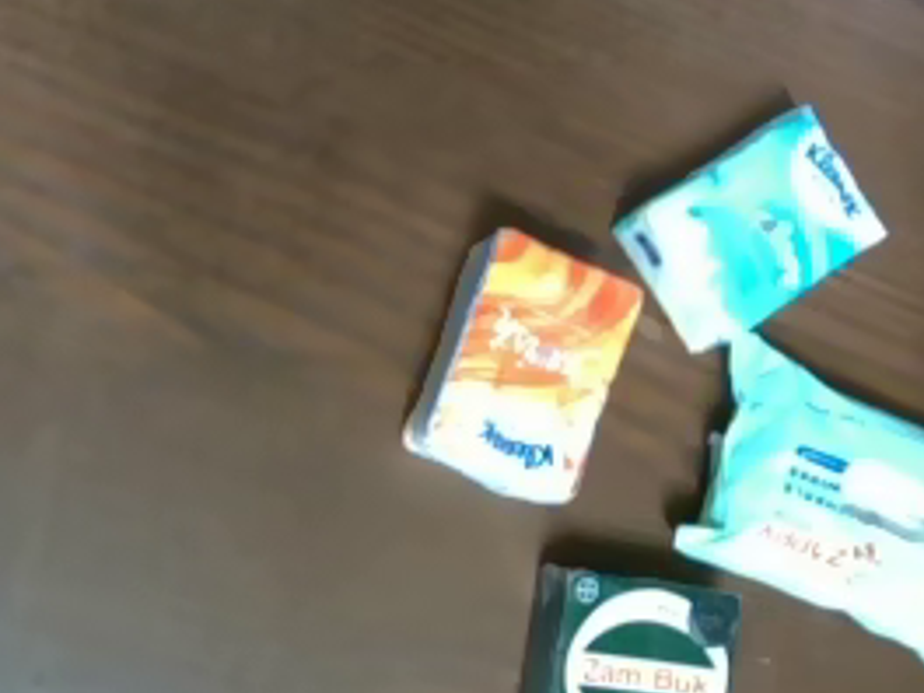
### Should someone behind the camera, looking the same way, grab the teal wipes pouch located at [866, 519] with their right or left hand if they want to reach across their body?
A: right
B: left
B

### From the camera's view, is the claim 'the teal wipes pouch is not right of the orange packet located at [502, 425]' mistaken?
A: no
B: yes
B

